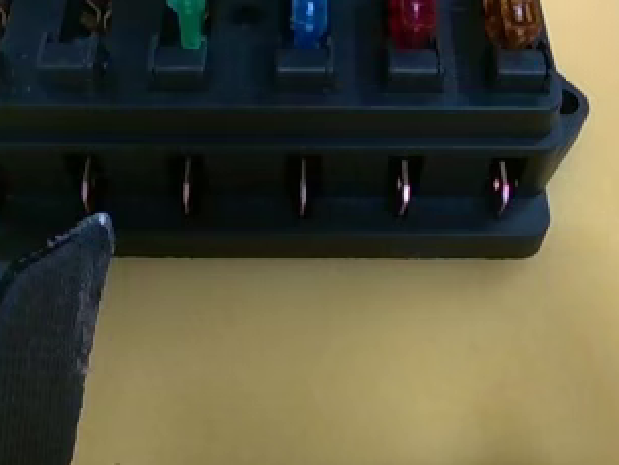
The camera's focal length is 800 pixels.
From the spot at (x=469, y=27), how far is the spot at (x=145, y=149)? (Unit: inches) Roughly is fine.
2 inches
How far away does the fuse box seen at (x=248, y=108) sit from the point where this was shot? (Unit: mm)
109 millimetres
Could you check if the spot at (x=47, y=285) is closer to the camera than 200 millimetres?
yes
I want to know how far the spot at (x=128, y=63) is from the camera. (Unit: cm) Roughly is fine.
11 centimetres
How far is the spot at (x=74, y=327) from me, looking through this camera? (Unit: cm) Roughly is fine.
9 centimetres
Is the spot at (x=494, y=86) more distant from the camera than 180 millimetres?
no
